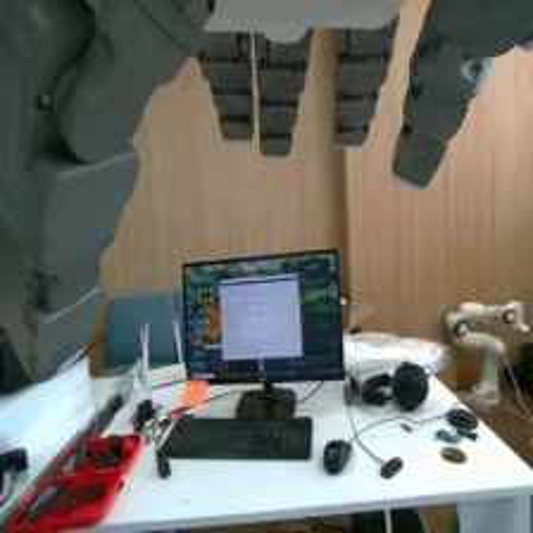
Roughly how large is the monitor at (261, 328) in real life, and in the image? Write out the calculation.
Physical size ≈ 53.2 cm
Edges: (187, 332), (342, 325)
Size in pixels = √((342 − 187)² + (332 − 325)²) = 155 px
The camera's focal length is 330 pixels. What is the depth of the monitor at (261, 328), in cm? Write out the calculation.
Distance from the camera = focal length × physical size / size in pixels = 330 × 53.2 / 155 = 113.3 cm
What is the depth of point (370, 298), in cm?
263.0
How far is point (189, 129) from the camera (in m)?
2.830
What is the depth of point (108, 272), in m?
2.898
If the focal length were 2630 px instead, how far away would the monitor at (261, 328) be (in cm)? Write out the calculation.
Distance from the camera = focal length × physical size / size in pixels = 2630 × 53.2 / 155 = 902.7 cm
